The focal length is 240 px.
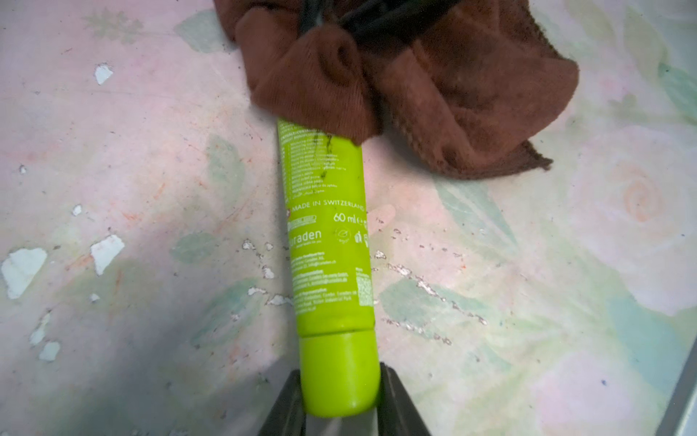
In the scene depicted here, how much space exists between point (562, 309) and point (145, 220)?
0.635 ft

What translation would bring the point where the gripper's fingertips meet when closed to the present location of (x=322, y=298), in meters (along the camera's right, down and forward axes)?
(-0.007, -0.028, -0.010)

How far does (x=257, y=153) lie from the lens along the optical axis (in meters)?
0.121

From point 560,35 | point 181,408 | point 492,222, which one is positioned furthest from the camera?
point 560,35

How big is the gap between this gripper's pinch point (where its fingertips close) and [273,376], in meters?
0.028

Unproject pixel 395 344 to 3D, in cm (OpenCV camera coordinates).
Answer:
(2.3, 4.5, 10.3)

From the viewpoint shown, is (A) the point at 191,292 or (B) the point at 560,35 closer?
(A) the point at 191,292

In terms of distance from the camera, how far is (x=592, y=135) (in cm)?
13.1

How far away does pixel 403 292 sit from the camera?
0.108 m

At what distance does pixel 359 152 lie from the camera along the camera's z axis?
108 millimetres

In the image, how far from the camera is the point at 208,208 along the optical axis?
0.114 meters

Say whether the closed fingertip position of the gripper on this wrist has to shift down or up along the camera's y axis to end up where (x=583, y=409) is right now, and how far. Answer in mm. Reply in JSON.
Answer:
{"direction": "down", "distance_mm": 19}

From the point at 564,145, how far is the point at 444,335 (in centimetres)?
11.5

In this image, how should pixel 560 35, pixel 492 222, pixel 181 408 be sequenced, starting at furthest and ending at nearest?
1. pixel 560 35
2. pixel 492 222
3. pixel 181 408

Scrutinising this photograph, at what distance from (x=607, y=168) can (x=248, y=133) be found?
7.35 inches

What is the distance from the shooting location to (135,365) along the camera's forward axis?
0.098m

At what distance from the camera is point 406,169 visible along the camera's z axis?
0.122m

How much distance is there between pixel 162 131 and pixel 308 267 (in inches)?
4.04

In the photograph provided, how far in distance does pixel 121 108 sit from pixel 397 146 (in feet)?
0.464

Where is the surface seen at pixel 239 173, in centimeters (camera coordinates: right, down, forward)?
(-5.0, -2.6, 11.8)

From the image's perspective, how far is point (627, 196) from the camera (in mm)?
124

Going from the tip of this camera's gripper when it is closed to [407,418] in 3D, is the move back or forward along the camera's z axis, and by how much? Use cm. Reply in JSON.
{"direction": "back", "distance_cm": 2.8}

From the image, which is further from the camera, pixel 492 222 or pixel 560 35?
pixel 560 35

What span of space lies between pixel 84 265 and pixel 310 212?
103mm

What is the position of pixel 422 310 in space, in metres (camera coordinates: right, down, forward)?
(0.035, 0.033, 0.107)

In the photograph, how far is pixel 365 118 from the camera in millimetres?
108

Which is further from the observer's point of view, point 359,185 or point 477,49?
point 477,49
